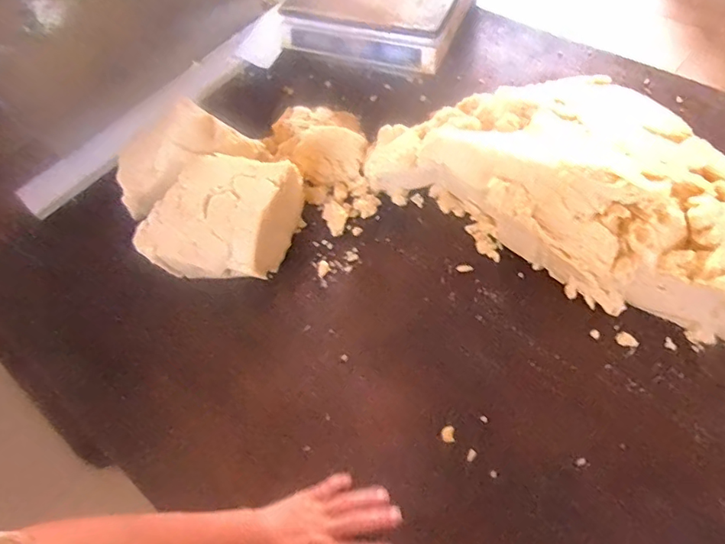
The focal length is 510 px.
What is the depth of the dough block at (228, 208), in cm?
80.6
